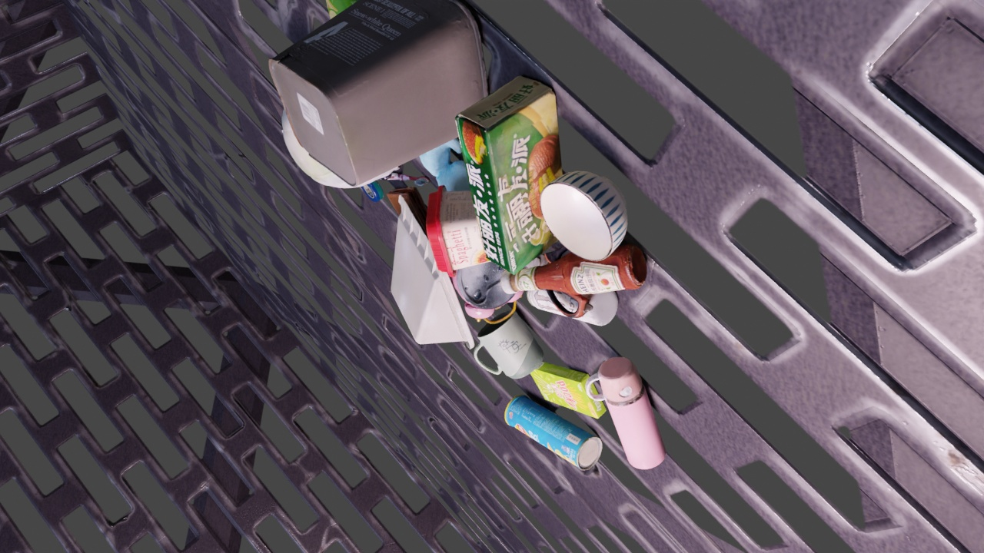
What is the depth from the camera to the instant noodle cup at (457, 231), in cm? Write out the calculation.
Edges: (440, 186), (462, 268)
Physical size across the line of sight ≈ 12.8 cm
Size in pixels = √((462 − 440)² + (268 − 186)²) = 85 px
Focal length ≈ 710 px
Depth = focal length × physical size ÷ size in pixels = 710 × 12.8 ÷ 85 = 106.9 cm
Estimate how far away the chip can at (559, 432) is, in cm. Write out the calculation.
Edges: (506, 405), (599, 458)
Physical size across the line of sight ≈ 21.5 cm
Size in pixels = √((599 − 506)² + (458 − 405)²) = 107 px
Depth = focal length × physical size ÷ size in pixels = 710 × 21.5 ÷ 107 = 142.7 cm
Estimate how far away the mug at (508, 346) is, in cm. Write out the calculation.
Edges: (487, 323), (517, 378)
Physical size across the line of sight ≈ 11.5 cm
Size in pixels = √((517 − 487)² + (378 − 323)²) = 63 px
Depth = focal length × physical size ÷ size in pixels = 710 × 11.5 ÷ 63 = 129.6 cm
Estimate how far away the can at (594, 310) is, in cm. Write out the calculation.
Edges: (527, 302), (618, 305)
Physical size across the line of sight ≈ 13.5 cm
Size in pixels = √((618 − 527)² + (305 − 302)²) = 91 px
Depth = focal length × physical size ÷ size in pixels = 710 × 13.5 ÷ 91 = 105.3 cm
